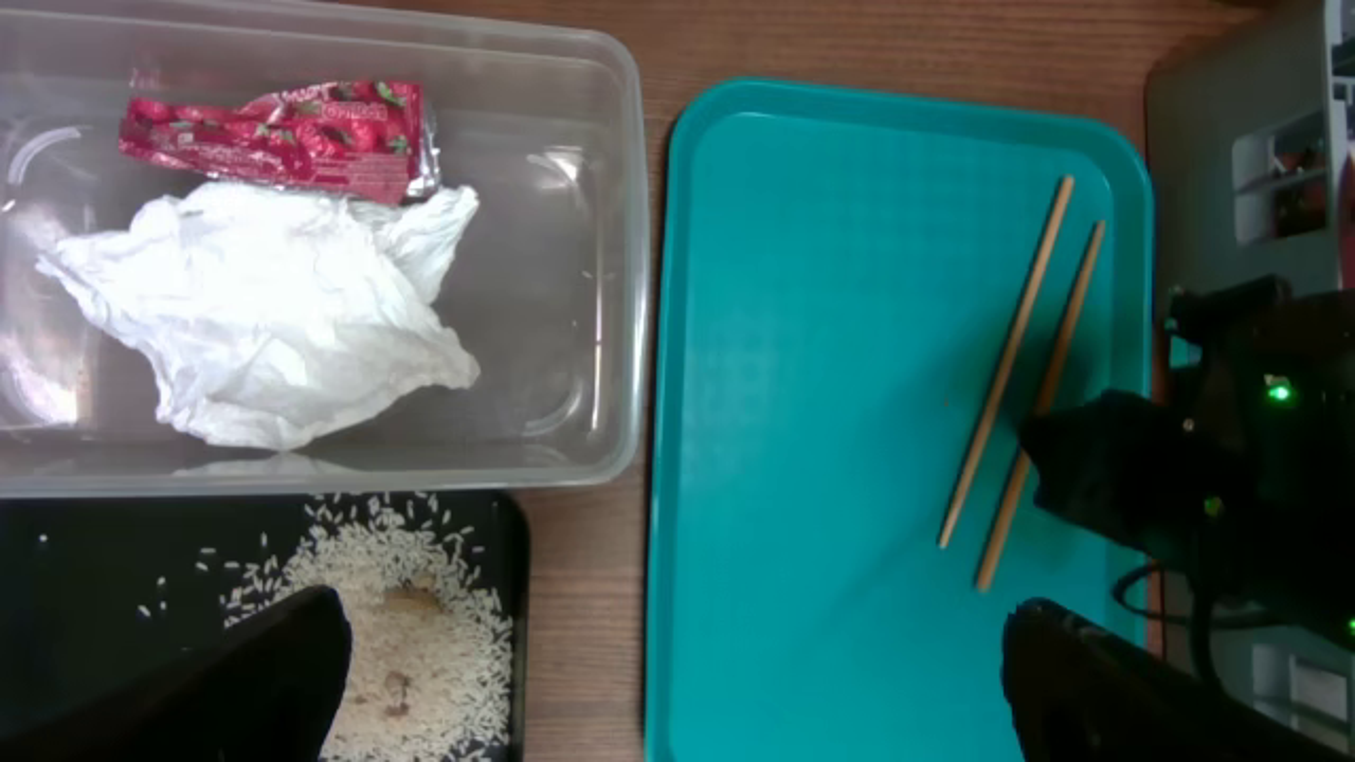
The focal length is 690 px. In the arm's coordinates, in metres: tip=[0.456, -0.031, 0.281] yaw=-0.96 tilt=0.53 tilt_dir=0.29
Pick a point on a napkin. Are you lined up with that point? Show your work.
Napkin: pixel (278, 318)
Where the gripper would land: (588, 481)
Gap right in the picture ≈ -0.144 m
Gap up in the picture ≈ 0.073 m
Picture right, in the arm's axes = (cos(yaw), sin(yaw)) = (cos(-0.96), sin(-0.96)) = (0.574, -0.819)
Picture up, in the arm's axes = (-sin(yaw), cos(yaw)) = (0.819, 0.574)
Move = gap right × picture right + gap up × picture up = -0.144 × (0.574, -0.819) + 0.073 × (0.819, 0.574) = (-0.023, 0.160) m
New position = tip + move = (0.456, -0.031) + (-0.023, 0.160) = (0.433, 0.129) m
Distance to move = √((-0.023)² + 0.160²) = 0.162 m
Lined up (within 0.02 m)? 0.162 ≥ 0.02, so no
